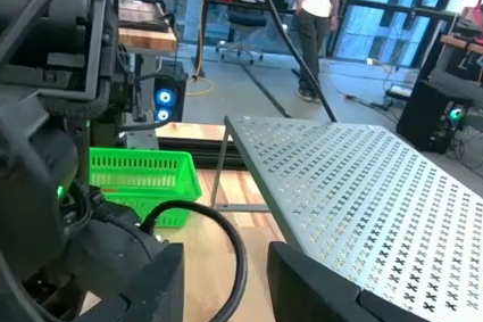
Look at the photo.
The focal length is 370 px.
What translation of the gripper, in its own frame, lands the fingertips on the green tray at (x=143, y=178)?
Left by 0.090m / down by 0.098m / forward by 0.410m

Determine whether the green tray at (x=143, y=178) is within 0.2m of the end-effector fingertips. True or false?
False

